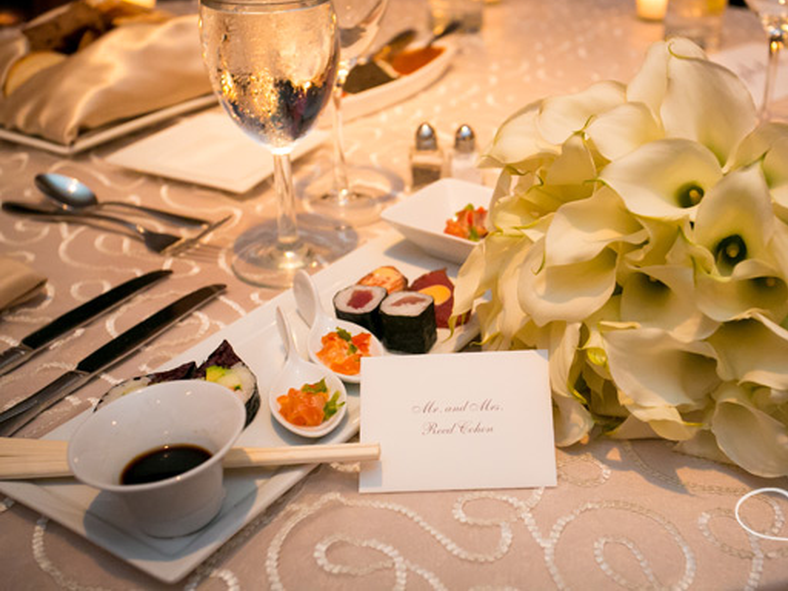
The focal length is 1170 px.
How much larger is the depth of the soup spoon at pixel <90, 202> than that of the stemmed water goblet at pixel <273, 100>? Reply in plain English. Compared with the stemmed water goblet at pixel <273, 100>, the soup spoon at pixel <90, 202> is farther from the lens by 145 mm.
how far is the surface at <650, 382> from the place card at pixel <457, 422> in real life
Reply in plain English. The distance from the place card at pixel <457, 422> to the surface at <650, 382> is 95 mm.
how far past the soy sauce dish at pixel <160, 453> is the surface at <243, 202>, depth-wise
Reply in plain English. The depth gap between the soy sauce dish at pixel <160, 453> and the farther surface at <243, 202> is 311 mm.
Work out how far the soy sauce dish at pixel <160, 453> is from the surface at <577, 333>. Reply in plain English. Measured point to point, the soy sauce dish at pixel <160, 453> and the surface at <577, 333> are 197 mm apart.
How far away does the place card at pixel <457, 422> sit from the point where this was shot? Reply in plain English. The z-distance from the camera to the place card at pixel <457, 422> is 558 mm.
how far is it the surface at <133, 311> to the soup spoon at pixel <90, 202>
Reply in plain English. The actual distance between the surface at <133, 311> and the soup spoon at pixel <90, 202> is close to 155 mm.
